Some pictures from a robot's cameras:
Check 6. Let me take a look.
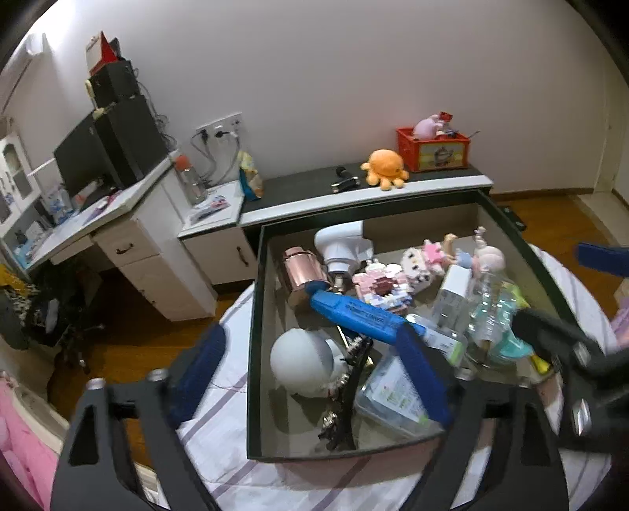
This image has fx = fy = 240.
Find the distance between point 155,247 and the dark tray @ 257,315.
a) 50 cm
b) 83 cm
b) 83 cm
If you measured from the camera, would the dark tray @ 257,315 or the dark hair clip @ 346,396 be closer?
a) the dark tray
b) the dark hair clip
b) the dark hair clip
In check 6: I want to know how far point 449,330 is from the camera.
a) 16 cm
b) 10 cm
a) 16 cm
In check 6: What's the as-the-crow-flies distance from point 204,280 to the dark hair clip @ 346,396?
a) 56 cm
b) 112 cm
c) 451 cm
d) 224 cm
b) 112 cm
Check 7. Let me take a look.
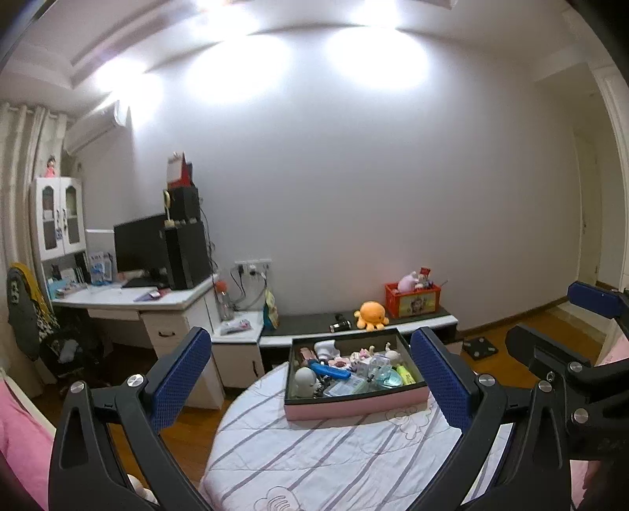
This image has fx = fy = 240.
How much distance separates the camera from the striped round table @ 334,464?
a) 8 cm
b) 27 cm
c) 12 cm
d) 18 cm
b) 27 cm
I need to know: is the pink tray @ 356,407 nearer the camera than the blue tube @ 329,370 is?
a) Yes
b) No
a) Yes
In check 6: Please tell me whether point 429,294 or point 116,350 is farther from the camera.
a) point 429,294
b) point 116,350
b) point 116,350
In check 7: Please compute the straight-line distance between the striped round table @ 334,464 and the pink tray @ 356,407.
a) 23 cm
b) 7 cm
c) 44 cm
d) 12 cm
d) 12 cm
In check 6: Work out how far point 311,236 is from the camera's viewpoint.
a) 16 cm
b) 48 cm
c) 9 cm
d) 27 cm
d) 27 cm
